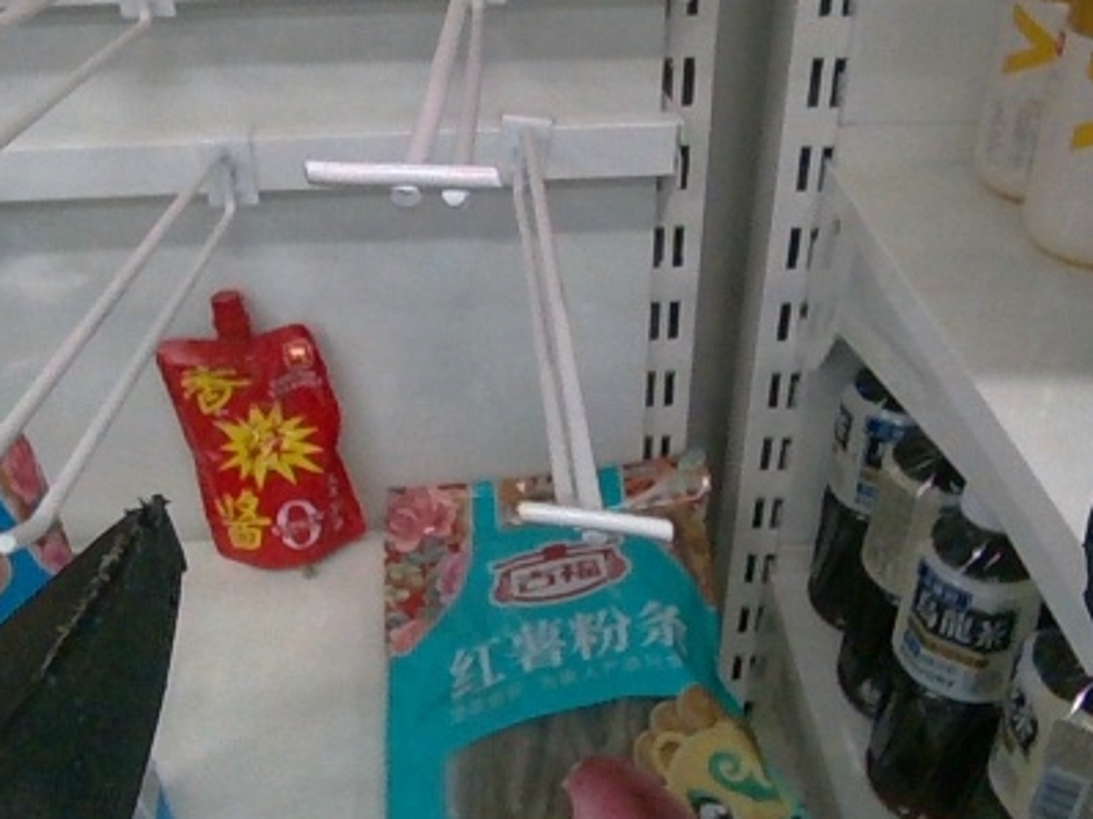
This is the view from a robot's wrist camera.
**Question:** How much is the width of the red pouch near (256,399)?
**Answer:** 87 mm

